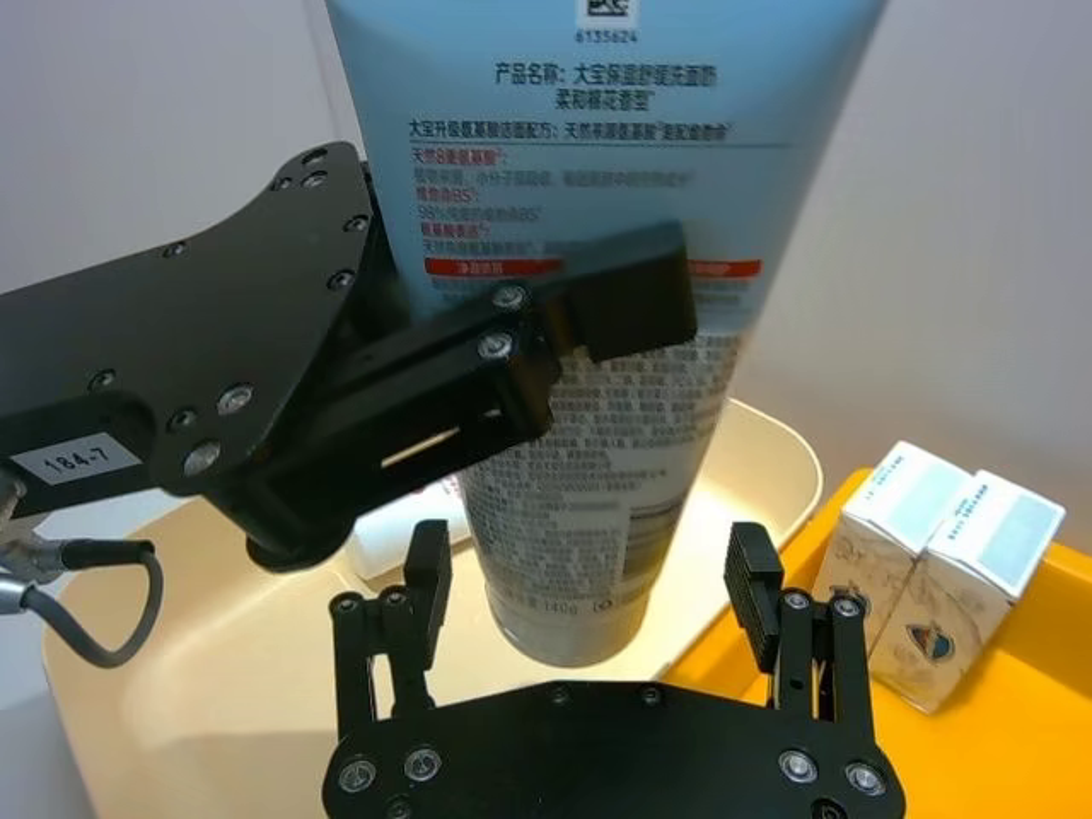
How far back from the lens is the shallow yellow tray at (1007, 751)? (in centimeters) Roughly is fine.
30 cm
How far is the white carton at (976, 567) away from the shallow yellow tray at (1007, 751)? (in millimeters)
111 mm
